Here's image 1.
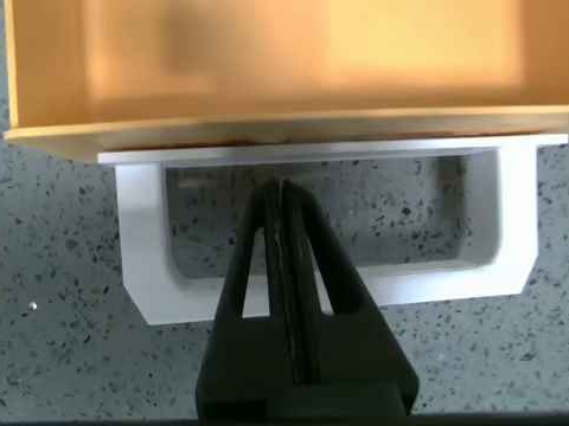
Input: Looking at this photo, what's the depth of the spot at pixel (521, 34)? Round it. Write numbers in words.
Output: eighteen centimetres
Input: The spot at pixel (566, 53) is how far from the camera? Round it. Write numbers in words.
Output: sixteen centimetres
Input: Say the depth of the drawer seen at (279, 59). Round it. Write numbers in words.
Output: sixteen centimetres
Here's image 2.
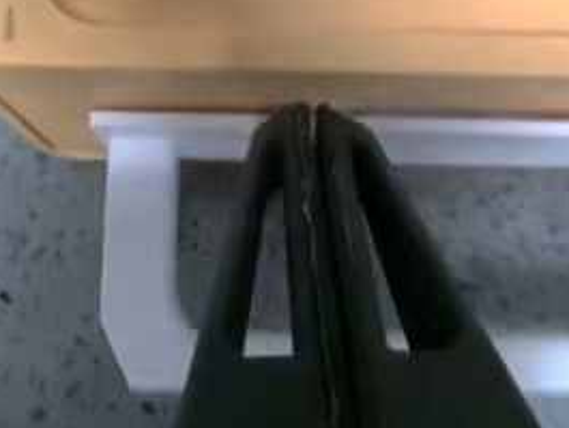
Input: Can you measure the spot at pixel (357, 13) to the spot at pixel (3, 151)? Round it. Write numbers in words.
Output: eleven centimetres
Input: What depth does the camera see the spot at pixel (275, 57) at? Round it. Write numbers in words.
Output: twelve centimetres
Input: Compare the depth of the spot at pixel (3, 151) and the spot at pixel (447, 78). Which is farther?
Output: the spot at pixel (3, 151)
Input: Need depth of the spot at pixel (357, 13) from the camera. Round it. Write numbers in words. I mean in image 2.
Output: twelve centimetres
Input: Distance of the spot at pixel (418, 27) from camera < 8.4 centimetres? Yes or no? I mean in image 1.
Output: no
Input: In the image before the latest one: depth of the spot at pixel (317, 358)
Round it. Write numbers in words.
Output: eight centimetres
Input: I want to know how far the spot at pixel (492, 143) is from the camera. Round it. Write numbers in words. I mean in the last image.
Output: fifteen centimetres
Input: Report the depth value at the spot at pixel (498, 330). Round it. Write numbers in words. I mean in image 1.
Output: eighteen centimetres
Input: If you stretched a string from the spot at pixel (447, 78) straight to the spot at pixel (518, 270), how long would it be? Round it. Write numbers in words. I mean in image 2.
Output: nine centimetres
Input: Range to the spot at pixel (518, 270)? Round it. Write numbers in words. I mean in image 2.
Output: nineteen centimetres
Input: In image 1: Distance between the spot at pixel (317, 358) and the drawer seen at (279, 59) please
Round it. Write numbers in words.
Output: thirteen centimetres
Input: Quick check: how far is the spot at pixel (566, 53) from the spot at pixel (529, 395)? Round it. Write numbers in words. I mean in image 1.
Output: fifteen centimetres
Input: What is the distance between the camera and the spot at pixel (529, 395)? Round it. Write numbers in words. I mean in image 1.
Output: eighteen centimetres
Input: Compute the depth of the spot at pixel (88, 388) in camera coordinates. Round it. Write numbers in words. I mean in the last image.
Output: eighteen centimetres
